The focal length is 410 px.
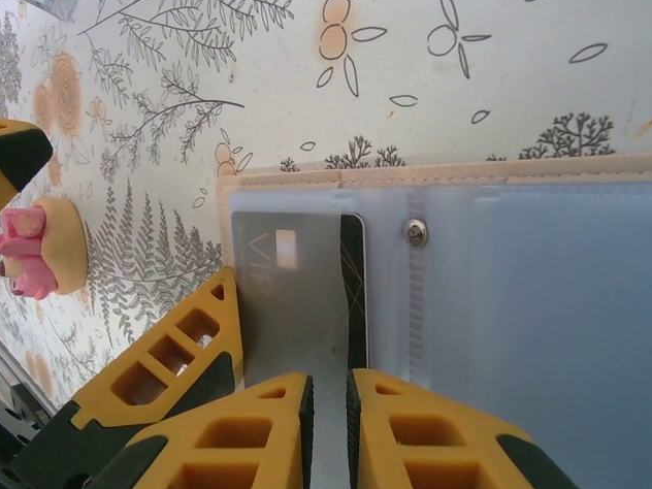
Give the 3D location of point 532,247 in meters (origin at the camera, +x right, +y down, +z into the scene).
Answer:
(0.041, 0.001, 0.081)

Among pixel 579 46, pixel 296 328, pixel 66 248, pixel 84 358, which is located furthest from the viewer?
pixel 84 358

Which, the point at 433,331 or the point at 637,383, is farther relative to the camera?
the point at 433,331

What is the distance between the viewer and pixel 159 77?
16.6 cm

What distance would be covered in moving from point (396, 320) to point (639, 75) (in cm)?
7.0

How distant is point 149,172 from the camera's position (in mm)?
184

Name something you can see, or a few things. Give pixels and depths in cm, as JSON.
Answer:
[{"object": "counter", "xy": [492, 89], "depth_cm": 8.5}, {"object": "grey credit card", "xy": [291, 295], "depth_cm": 13.0}, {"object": "card holder", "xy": [533, 306], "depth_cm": 8.2}]

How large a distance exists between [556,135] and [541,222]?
17 mm

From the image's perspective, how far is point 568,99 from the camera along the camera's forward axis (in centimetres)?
7.6

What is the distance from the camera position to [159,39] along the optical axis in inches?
6.36

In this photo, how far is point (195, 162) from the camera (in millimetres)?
159

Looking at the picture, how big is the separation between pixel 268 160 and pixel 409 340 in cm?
7.1

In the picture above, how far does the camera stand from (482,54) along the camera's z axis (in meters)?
0.09

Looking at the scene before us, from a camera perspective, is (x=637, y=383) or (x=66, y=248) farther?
(x=66, y=248)

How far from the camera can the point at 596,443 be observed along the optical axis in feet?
0.27

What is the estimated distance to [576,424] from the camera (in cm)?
8.3

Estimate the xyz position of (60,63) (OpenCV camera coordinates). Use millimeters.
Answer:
(-151, -103, 229)

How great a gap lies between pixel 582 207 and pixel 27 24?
1.051 feet
